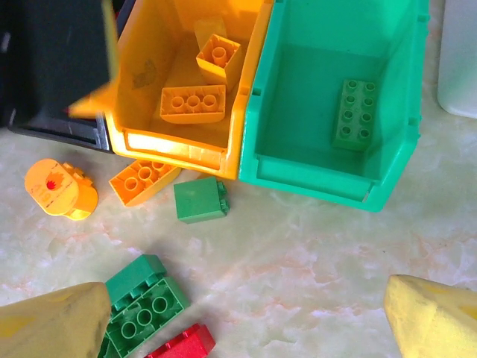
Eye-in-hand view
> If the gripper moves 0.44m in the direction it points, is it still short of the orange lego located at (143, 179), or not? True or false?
false
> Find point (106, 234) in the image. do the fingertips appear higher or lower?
lower
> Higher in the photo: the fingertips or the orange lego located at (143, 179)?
the orange lego located at (143, 179)
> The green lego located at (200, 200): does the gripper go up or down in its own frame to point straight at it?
down
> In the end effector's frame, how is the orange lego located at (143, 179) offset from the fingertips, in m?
left by 0.094m; down by 0.043m; forward by 0.181m
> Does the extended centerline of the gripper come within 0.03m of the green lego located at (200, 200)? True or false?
false
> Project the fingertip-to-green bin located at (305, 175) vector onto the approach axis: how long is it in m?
around 0.147m
